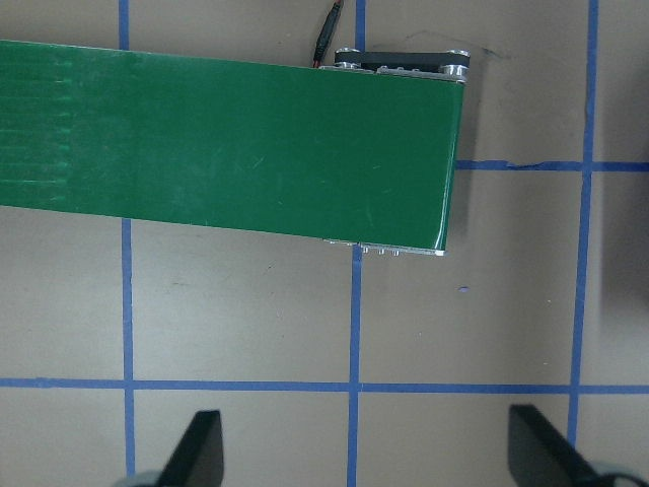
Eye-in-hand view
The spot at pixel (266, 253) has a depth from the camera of 49.8 cm.
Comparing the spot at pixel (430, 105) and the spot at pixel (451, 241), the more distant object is the spot at pixel (451, 241).
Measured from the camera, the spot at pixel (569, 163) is 48.9 cm away.
